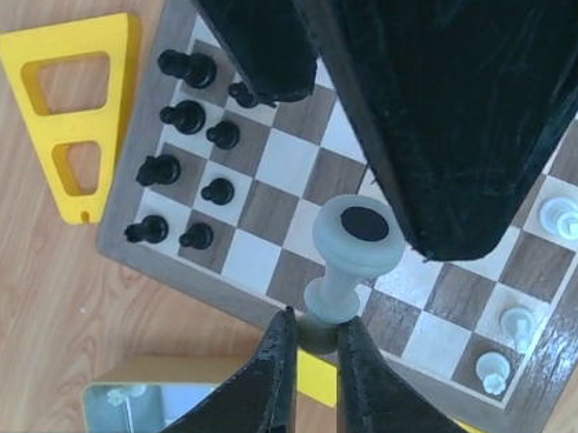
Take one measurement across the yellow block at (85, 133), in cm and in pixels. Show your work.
Actual size ~ 12.1 cm
Edges: (66, 24), (100, 218)
Size in pixels = sqrt((100 - 66)**2 + (218 - 24)**2) = 197 px
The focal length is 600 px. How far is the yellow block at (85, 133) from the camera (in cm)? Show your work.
Distance = focal length * actual size / size in pixels = 600 * 12.1 / 197 = 36.9 cm
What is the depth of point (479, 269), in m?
0.32
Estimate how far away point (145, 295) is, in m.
0.40
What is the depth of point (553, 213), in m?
0.30
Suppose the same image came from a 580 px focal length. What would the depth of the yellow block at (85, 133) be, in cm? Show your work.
Distance = focal length * actual size / size in pixels = 580 * 12.1 / 197 = 35.6 cm
